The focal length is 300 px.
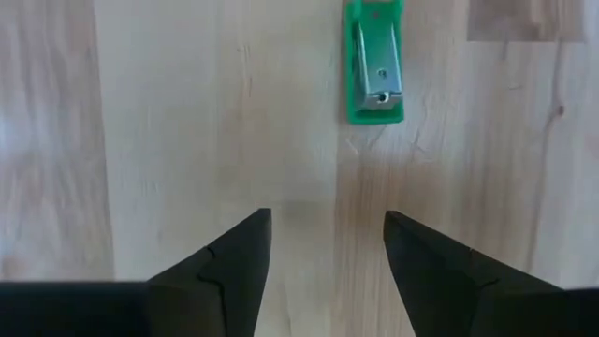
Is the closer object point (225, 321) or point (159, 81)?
point (225, 321)

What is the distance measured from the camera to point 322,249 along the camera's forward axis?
0.385 feet

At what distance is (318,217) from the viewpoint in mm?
116

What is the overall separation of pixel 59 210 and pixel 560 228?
0.193 m

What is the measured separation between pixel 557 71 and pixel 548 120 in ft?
0.055

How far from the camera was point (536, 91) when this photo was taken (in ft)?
0.348

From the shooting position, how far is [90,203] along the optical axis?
11.8 cm

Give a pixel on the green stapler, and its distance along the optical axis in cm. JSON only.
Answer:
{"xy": [375, 64], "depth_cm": 8.9}

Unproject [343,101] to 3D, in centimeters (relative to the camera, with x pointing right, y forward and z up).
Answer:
(1.6, 10.9, 2.4)

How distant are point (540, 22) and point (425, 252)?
0.298 feet

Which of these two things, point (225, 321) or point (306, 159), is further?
point (306, 159)

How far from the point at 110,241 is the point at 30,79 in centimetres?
6.7

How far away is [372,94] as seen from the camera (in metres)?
0.088

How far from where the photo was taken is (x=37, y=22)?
0.108 m

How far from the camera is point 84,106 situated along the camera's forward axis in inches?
4.42

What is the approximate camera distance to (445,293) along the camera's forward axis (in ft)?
0.228

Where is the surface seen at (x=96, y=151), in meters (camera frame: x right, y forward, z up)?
(-0.077, 0.115, 0.007)

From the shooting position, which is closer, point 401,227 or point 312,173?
point 401,227
